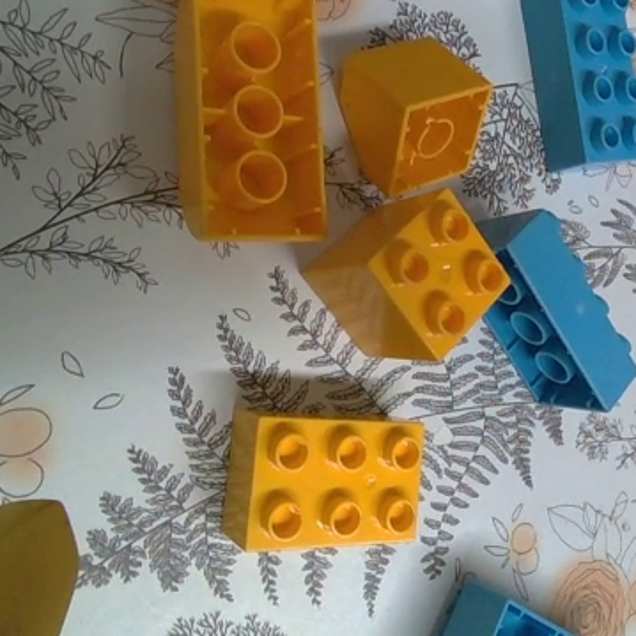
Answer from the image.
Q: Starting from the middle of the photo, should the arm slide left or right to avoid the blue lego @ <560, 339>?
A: Left
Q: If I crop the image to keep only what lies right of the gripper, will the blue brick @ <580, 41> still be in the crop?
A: Yes
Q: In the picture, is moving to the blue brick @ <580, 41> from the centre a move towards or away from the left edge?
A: Away from
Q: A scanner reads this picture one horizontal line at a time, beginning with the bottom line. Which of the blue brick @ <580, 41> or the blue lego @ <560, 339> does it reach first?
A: The blue lego
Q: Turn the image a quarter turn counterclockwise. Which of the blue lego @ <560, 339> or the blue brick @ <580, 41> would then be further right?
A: The blue lego
